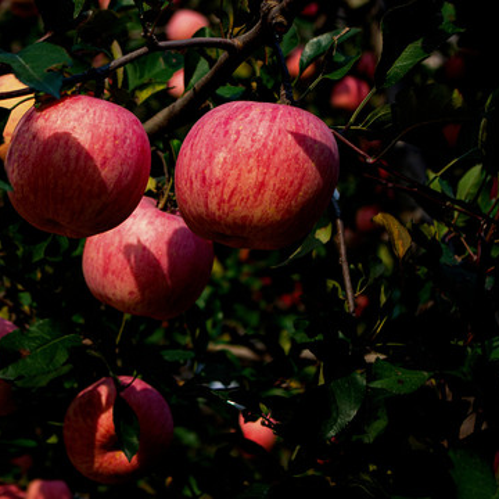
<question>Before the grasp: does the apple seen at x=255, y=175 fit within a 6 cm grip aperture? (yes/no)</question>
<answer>No.</answer>
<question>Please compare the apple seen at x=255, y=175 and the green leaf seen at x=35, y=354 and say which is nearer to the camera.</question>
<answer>The apple.</answer>
